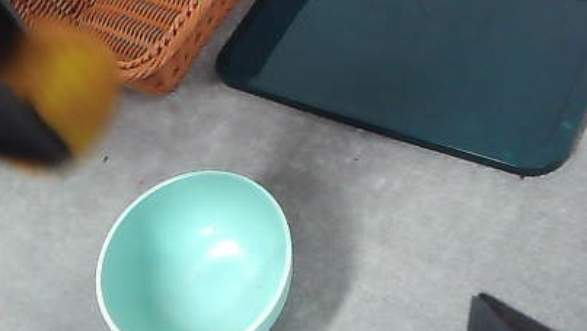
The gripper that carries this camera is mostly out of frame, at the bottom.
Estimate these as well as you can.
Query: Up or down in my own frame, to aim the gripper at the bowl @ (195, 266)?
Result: Go down.
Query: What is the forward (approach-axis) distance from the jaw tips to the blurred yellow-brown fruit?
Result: 15.5 cm or so.
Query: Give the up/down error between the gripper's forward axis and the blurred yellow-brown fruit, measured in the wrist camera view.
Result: That's 0.2 cm up, gripper frame.
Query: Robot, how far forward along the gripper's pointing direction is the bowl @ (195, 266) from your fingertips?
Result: I'd say 27.9 cm.
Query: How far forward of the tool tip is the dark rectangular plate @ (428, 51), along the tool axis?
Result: Looks like 37.0 cm.
